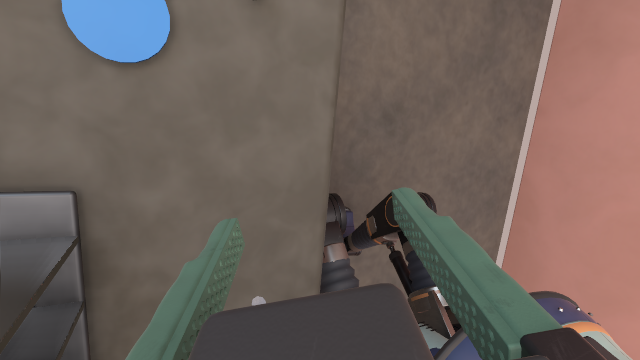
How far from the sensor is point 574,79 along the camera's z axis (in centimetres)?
144.5

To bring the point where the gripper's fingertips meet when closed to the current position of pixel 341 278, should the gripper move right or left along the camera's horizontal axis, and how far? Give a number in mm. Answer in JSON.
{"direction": "right", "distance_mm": 48}

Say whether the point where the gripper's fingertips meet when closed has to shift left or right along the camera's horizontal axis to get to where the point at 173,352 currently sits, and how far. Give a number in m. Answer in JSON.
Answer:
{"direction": "left", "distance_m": 0.038}

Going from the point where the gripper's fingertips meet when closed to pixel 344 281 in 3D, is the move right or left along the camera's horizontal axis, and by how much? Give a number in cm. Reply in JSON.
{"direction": "right", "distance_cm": 5.3}

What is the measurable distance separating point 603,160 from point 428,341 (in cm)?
130.4

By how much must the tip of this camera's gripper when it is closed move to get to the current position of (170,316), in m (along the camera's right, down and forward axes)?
(-0.045, 0.023, -0.069)

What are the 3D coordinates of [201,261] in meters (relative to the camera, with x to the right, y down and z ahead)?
(-0.047, 0.033, 0.126)

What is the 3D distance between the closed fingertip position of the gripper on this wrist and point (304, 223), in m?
0.186

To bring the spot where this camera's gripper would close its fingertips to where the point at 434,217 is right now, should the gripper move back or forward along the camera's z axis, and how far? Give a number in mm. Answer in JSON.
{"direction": "back", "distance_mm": 40}

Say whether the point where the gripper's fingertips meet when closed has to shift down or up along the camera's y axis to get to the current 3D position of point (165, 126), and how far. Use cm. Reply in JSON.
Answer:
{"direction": "up", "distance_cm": 6.6}

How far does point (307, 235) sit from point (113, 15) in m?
0.262

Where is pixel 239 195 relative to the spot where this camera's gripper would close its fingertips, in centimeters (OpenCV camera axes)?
(-7.8, -0.5, 14.6)

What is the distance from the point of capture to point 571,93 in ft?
4.779

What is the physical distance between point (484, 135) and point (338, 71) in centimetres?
139.8

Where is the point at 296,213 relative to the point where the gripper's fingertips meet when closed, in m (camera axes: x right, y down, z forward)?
(-0.024, 0.016, 0.176)

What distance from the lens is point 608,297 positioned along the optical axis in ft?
4.395

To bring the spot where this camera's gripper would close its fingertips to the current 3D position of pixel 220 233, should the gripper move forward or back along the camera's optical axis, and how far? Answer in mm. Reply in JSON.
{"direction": "back", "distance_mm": 19}

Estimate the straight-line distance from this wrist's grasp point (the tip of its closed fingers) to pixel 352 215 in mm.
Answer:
1089

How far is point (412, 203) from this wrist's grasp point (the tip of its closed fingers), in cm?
5.1

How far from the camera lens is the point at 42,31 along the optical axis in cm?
22.8
